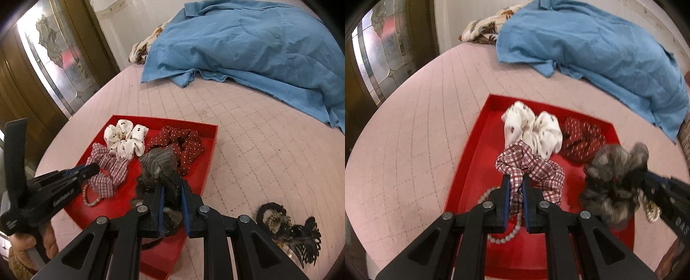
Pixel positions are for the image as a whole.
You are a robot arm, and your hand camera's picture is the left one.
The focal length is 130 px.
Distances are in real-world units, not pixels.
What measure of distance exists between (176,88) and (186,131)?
0.222 meters

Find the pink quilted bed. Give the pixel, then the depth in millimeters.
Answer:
(258, 140), 207 millimeters

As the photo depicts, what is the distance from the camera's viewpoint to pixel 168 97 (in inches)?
13.61

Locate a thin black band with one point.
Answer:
[151, 244]

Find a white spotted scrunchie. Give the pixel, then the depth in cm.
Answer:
(126, 140), 24.0 cm

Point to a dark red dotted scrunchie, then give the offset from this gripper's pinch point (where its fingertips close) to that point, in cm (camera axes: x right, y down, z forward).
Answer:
(183,142), offset (1.9, -4.6, 7.6)

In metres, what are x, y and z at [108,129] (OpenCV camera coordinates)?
(-0.115, -0.036, 0.229)

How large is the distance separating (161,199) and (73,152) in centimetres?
34.6

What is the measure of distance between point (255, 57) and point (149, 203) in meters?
0.426

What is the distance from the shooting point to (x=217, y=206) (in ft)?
0.537

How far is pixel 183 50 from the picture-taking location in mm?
351

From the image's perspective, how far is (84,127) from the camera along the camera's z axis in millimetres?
368

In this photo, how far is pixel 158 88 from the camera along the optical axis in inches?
15.33

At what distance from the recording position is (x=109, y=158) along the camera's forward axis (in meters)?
0.203

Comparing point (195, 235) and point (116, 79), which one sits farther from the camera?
point (116, 79)

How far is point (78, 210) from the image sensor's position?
0.624 feet

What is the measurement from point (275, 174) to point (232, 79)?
32.8 cm

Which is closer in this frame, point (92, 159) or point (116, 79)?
point (92, 159)

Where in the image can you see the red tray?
(212, 137)

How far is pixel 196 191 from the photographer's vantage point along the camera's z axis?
180 mm

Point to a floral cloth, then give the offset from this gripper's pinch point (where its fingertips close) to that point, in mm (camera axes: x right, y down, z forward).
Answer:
(144, 50), offset (-116, -474, 336)

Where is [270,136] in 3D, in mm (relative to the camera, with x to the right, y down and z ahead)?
(198, -25, 205)
